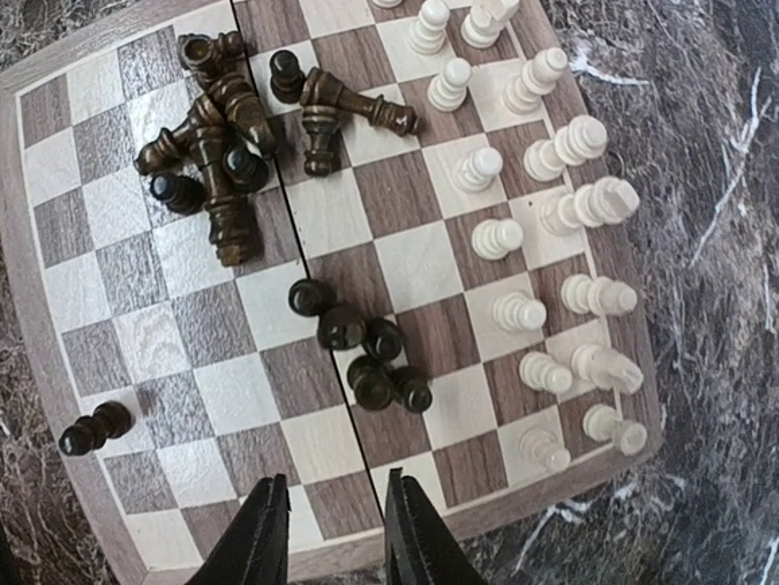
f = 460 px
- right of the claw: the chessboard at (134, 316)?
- nope
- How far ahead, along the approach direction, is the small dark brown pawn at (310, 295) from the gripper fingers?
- 7.8 cm
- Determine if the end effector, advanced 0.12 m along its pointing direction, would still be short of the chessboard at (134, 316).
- nope
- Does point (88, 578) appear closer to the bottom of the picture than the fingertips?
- yep
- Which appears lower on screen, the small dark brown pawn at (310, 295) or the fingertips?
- the fingertips
